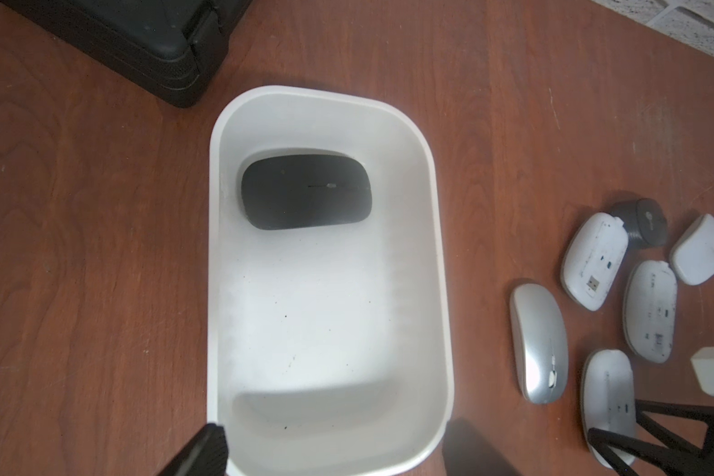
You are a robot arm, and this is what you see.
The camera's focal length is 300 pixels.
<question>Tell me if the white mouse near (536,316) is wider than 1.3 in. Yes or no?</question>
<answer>Yes</answer>
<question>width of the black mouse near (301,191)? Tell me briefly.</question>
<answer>The width of the black mouse near (301,191) is 2.2 in.</answer>
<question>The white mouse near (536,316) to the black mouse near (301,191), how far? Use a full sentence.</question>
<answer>The white mouse near (536,316) and the black mouse near (301,191) are 10.2 in apart.</answer>
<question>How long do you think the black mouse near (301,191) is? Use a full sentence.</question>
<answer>The length of the black mouse near (301,191) is about 4.2 in.</answer>
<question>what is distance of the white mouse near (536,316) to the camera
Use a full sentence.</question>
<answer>The depth at the white mouse near (536,316) is 12.1 in.</answer>
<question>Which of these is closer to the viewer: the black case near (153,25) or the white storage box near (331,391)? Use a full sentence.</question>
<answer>The nearer to the camera, of the black case near (153,25) and the white storage box near (331,391), is the black case.</answer>
